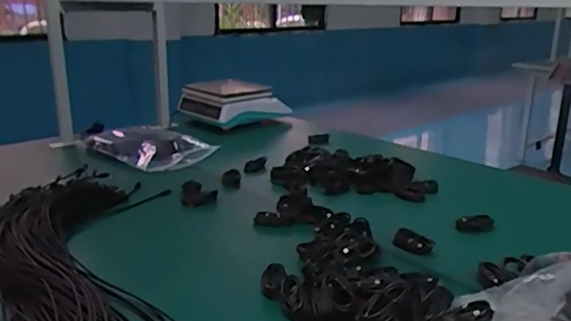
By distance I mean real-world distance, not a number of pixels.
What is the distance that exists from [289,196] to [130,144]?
1.742ft

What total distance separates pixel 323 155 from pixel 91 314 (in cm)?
75.0

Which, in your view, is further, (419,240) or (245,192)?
(245,192)

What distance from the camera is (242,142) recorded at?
1458 mm

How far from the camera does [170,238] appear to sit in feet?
3.438

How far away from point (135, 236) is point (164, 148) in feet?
1.175

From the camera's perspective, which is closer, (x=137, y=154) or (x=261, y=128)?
(x=137, y=154)

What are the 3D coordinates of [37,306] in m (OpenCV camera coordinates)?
(-0.314, 0.184, 0.649)

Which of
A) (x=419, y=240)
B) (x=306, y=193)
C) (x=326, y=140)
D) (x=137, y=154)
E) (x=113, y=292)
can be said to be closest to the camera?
(x=113, y=292)

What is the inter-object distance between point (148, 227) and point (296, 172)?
36.4 cm

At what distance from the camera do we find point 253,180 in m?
1.213

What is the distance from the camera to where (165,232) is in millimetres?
1044

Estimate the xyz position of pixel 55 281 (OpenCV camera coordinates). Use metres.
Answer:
(-0.308, 0.162, 0.689)

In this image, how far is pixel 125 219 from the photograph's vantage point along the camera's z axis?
3.340 feet

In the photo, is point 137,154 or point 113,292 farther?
point 137,154

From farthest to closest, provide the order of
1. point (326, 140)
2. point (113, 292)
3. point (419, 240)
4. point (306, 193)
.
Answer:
point (326, 140), point (306, 193), point (419, 240), point (113, 292)

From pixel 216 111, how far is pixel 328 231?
75.9 centimetres

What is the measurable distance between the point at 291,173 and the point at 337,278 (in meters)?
0.519

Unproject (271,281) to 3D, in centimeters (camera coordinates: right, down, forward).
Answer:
(-2.1, 18.3, 77.5)

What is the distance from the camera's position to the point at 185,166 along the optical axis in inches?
51.43

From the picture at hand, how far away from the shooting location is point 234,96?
1596mm

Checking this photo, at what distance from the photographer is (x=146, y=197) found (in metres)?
1.103

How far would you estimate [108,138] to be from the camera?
4.495 feet
